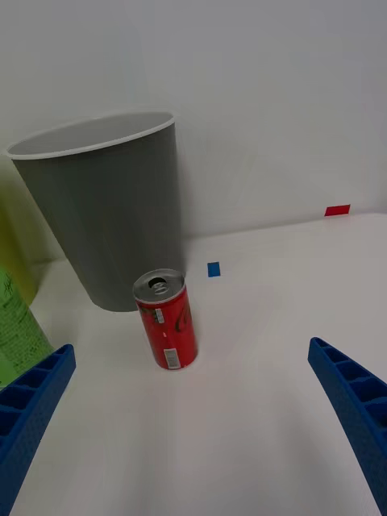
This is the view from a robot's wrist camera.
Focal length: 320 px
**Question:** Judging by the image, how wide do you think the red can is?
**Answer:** 0.049 metres.

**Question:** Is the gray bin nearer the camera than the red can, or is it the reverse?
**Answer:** The red can.

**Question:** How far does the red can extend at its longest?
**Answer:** 0.111 metres.

